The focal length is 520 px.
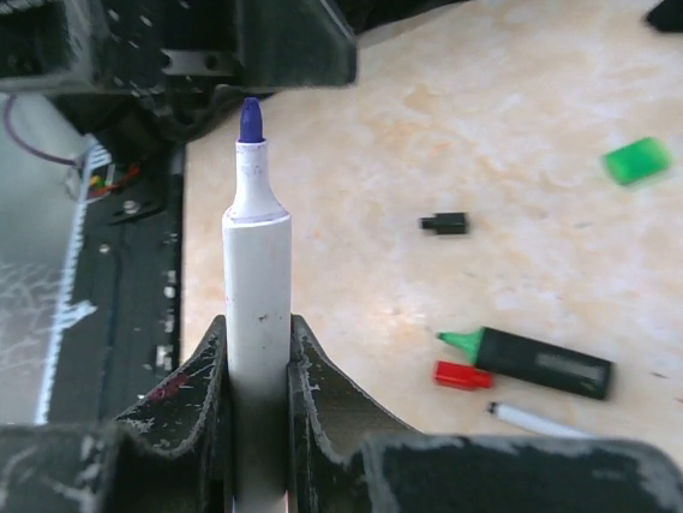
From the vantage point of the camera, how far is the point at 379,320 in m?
0.378

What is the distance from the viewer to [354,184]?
452 millimetres

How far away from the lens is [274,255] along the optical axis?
9.1 centimetres

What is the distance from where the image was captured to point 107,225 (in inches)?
20.07

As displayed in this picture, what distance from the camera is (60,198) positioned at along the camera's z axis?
560 millimetres

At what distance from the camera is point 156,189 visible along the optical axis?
0.515 m

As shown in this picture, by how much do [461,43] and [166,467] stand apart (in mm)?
531

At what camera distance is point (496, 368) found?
32.6cm

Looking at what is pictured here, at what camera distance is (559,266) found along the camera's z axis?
0.363 metres

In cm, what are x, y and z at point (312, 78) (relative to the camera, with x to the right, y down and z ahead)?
(-0.9, -5.5, 15.9)

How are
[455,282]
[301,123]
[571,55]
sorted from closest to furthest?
[455,282]
[571,55]
[301,123]

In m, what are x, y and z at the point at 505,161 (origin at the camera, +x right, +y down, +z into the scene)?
(0.126, -0.074, 0.420)

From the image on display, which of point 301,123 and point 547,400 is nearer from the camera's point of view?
point 547,400

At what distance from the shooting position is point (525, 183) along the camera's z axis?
40.5cm

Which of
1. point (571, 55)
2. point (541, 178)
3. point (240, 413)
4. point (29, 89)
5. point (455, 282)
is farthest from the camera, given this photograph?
point (571, 55)

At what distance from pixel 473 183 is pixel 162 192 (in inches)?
11.72

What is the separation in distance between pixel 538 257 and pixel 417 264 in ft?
0.267

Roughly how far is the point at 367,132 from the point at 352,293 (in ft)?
0.542

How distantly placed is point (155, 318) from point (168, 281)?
3.7 centimetres

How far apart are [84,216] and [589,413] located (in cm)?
48.6

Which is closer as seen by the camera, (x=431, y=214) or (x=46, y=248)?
(x=431, y=214)

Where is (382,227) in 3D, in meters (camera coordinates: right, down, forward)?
(0.031, -0.023, 0.420)

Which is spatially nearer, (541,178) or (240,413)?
(240,413)
